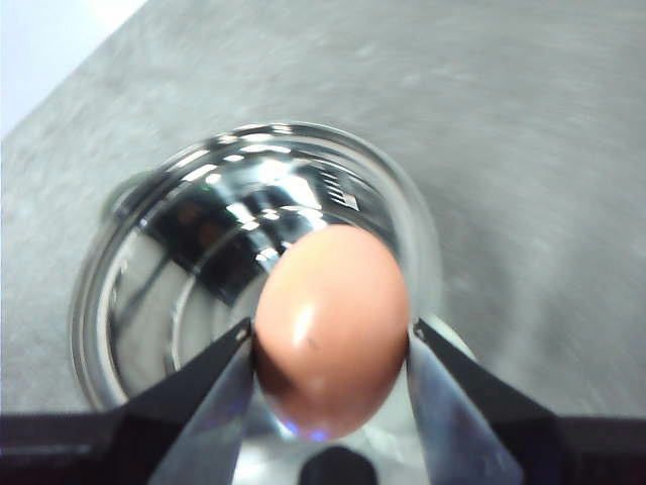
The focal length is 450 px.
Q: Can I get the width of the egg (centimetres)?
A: 4.0
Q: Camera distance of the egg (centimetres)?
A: 10.6
